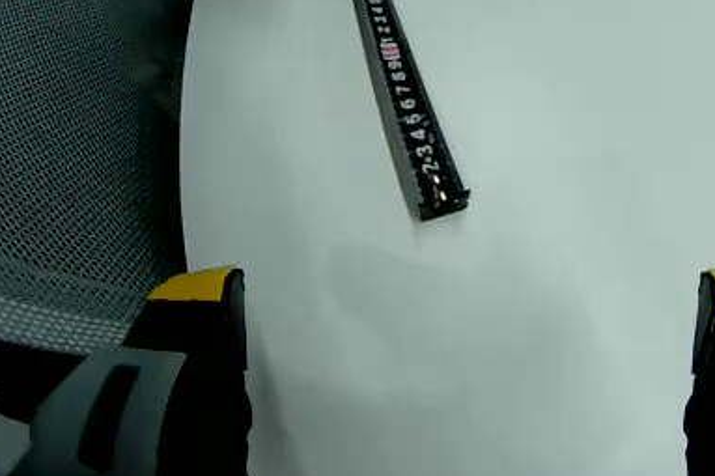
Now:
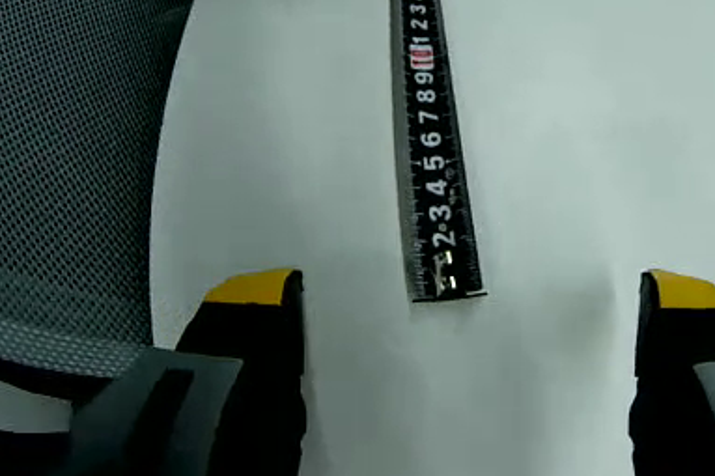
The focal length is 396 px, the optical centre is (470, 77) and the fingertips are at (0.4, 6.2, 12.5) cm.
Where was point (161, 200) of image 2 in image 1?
[190, 210]
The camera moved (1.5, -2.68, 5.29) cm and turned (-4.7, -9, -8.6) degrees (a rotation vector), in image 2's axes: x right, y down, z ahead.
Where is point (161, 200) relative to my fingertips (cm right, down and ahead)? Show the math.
Same point in image 1: (190, 210)
Lens distortion: too large to triangulate
Estimated depth ≈ 14.3 cm
Right of the camera ≈ -15.1 cm
Down from the camera ≈ 6.0 cm
From the fingertips = (right, down, depth) − fingertips = (-15.1, 6.0, 14.3) − (0.4, 6.2, 12.5) = (-15.5, -0.2, 1.8) cm
If I closed now, would that point be between the fingertips? no
